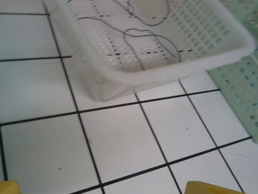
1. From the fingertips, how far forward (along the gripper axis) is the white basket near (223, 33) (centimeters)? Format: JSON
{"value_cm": 27.3}
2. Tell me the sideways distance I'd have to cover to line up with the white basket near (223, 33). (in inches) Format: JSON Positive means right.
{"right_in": 7.6}
